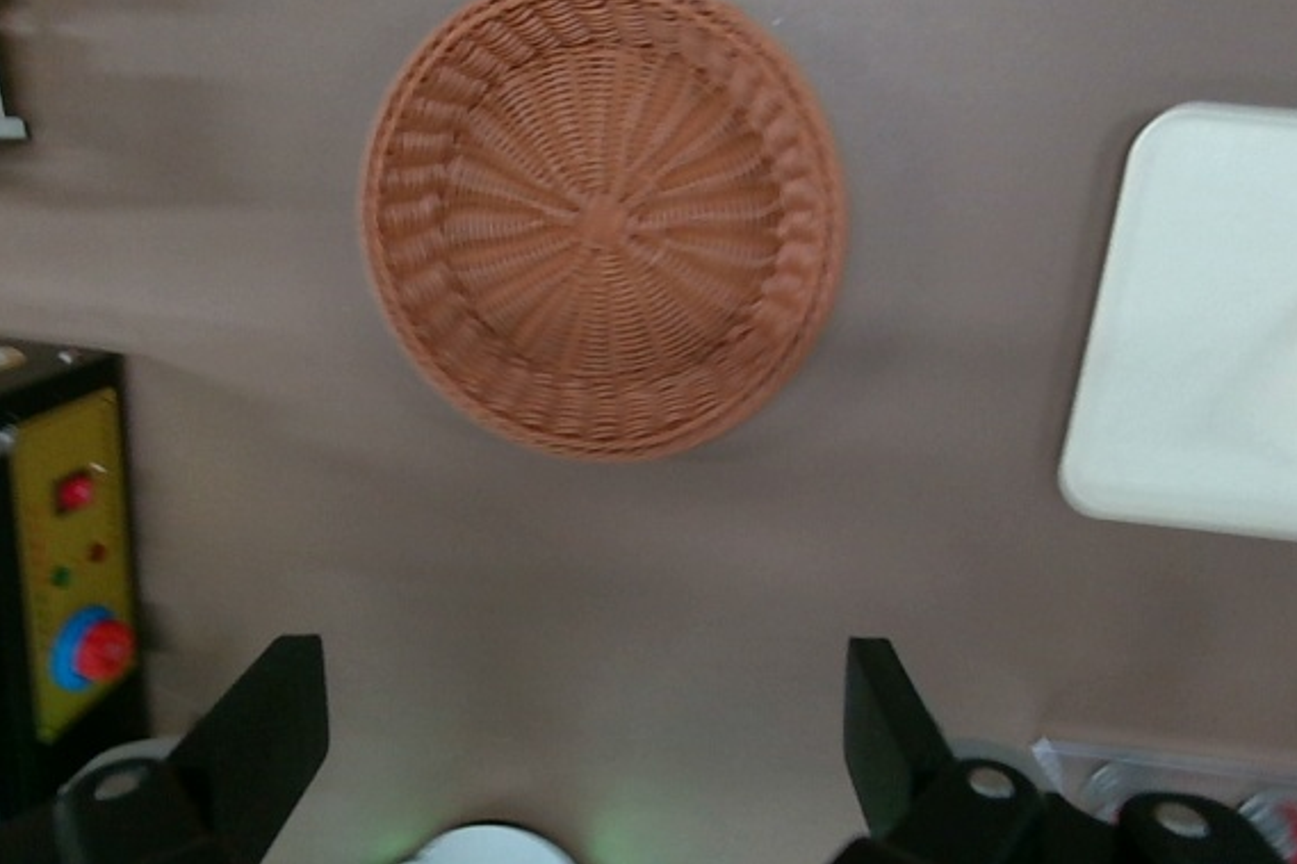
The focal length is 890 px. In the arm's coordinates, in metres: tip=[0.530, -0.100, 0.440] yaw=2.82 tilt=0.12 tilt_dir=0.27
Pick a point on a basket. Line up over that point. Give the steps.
Basket: pixel (602, 194)
Where the gripper would land: (701, 297)
Error right in the image ≈ -0.064 m
Error up in the image ≈ 0.065 m
Image right, in the arm's axes = (cos(yaw), sin(yaw)) = (cos(2.82), sin(2.82)) = (-0.949, 0.316)
Image up, in the arm's axes = (-sin(yaw), cos(yaw)) = (-0.316, -0.949)
Move = error right × image right + error up × image up = -0.064 × (-0.949, 0.316) + 0.065 × (-0.316, -0.949) = (0.040, -0.082) m
New position = tip + move = (0.530, -0.100) + (0.040, -0.082) = (0.570, -0.182) m
Length of the move = √(0.040² + (-0.082)²) = 0.091 m
Lined up already (within 0.02 m)? 0.091 ≥ 0.02, so no
